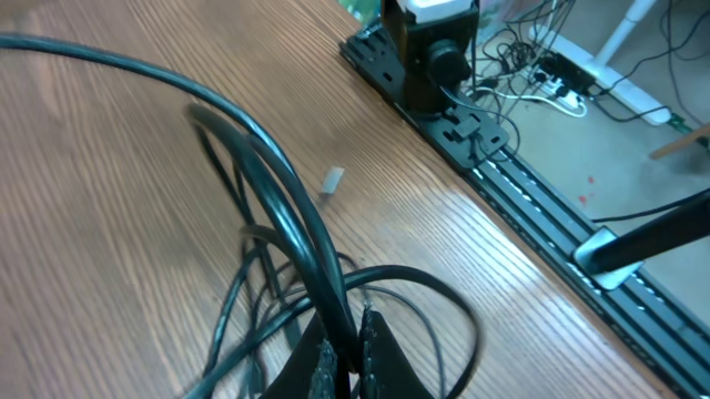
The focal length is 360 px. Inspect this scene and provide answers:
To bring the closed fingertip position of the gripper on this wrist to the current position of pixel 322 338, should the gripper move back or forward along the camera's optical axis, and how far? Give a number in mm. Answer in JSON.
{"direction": "back", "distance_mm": 20}

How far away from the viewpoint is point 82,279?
1.284 ft

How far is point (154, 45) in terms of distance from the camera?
1.739 feet

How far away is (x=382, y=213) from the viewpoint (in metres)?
0.400

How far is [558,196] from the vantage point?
37.5cm

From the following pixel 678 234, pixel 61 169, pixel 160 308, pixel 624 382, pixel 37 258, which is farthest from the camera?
pixel 61 169

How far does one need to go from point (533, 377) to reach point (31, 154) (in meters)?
0.639

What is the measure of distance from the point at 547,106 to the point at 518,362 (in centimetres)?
140.7

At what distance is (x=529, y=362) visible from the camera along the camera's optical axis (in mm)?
331

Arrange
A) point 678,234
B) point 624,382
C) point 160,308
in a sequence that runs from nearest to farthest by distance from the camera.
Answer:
point 678,234 → point 624,382 → point 160,308

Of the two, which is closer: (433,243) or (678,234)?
(678,234)

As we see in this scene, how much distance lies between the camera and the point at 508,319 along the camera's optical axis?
0.348 meters

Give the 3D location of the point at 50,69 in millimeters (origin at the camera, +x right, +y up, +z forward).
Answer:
(-449, 192, 525)

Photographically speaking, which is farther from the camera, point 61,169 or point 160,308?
point 61,169

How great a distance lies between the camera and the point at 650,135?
1391 millimetres

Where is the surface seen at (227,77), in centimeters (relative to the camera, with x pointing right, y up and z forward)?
(-17.7, 17.0, 49.7)

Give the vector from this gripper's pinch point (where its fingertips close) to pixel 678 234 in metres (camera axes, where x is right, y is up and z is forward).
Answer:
(0.232, 0.009, 0.161)

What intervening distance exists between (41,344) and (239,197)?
245 mm

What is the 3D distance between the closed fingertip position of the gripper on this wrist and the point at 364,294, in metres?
0.278

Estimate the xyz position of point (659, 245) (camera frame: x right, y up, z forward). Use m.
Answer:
(0.235, -0.035, 0.276)

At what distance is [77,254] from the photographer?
40.4 centimetres

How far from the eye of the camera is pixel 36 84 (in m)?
0.514

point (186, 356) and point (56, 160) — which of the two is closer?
point (186, 356)

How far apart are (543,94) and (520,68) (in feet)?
0.490

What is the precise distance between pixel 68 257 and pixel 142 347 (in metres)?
0.145

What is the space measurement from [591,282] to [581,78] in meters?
1.462

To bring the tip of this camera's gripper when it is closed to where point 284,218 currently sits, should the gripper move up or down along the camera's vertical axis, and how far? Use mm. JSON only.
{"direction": "up", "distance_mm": 29}
